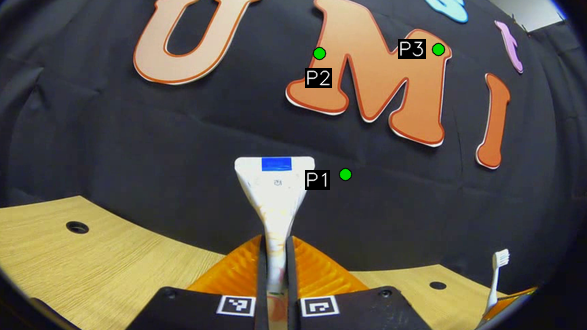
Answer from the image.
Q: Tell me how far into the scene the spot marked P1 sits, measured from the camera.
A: Maybe 0.441 meters.
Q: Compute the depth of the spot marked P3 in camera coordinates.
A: Its depth is about 0.404 meters.
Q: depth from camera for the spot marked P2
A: Somewhere near 0.393 meters.
